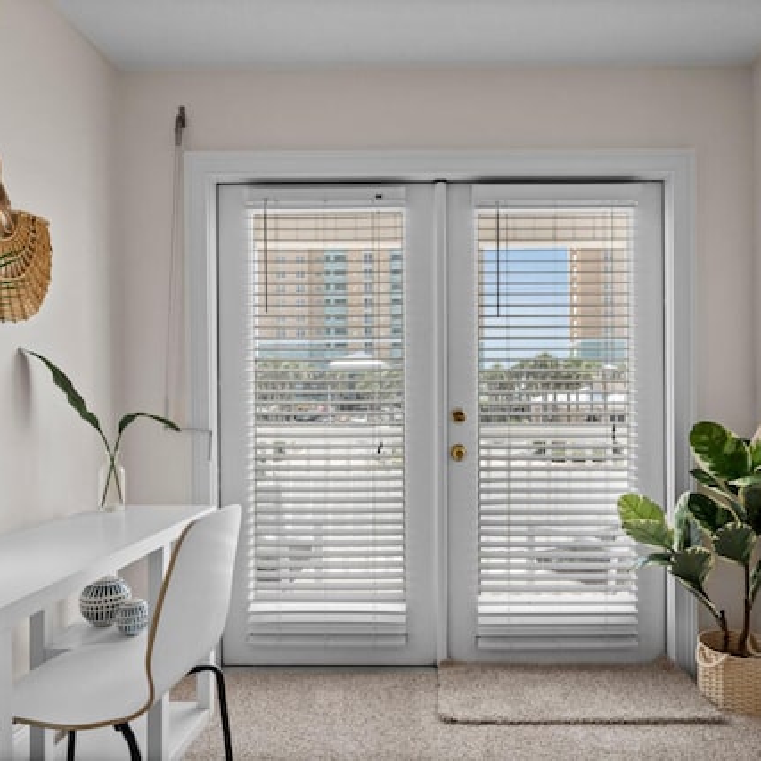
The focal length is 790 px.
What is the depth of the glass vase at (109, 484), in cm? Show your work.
Edges: (106, 459), (106, 508)
Real span ≈ 16.6 cm
Span in pixels = 508 − 459 = 49 px
Distance = focal length × real span / span in pixels = 790 × 16.6 / 49 = 267.6 cm
